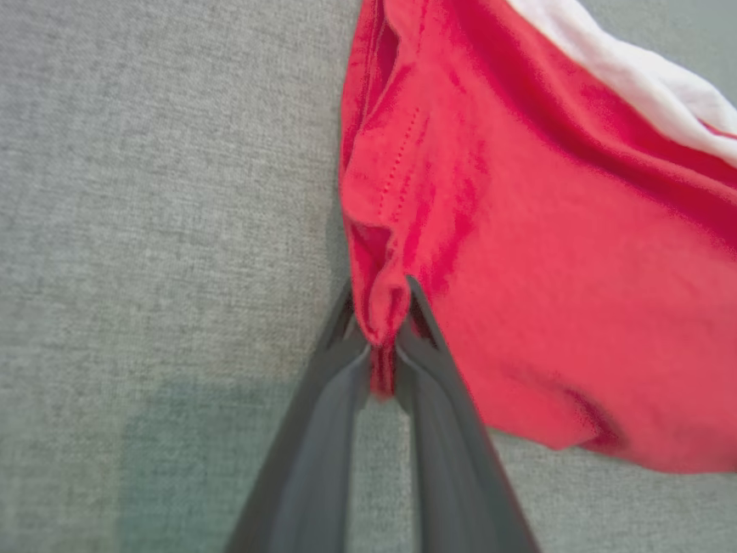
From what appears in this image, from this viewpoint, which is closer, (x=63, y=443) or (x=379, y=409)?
(x=63, y=443)

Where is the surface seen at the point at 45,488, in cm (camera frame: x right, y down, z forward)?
(-6.6, 4.3, 8.3)

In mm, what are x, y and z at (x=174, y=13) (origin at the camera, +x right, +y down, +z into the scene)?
(-55, -75, 115)

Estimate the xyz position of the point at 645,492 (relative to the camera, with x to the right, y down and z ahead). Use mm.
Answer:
(91, 71, 134)

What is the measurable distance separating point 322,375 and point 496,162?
102 millimetres

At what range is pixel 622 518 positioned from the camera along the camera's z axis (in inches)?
5.09

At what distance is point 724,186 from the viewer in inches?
6.17

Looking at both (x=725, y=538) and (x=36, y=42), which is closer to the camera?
(x=36, y=42)

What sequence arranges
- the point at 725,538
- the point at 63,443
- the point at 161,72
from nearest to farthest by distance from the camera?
the point at 63,443 → the point at 161,72 → the point at 725,538

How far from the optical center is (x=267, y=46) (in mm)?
122

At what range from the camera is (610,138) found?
0.155 meters

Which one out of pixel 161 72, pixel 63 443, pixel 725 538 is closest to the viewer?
pixel 63 443

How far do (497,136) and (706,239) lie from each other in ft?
0.320

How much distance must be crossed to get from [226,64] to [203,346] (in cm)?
7.9

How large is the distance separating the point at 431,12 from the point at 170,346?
0.138m

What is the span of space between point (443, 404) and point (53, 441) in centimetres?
8.0

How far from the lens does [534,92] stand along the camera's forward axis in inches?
5.76

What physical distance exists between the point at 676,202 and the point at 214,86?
0.564 ft

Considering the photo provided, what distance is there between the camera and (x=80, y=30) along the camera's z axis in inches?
4.11

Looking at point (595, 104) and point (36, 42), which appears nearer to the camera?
point (36, 42)

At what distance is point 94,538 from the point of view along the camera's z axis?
84 millimetres

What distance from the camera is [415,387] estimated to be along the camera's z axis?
0.077 metres

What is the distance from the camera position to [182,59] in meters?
0.112
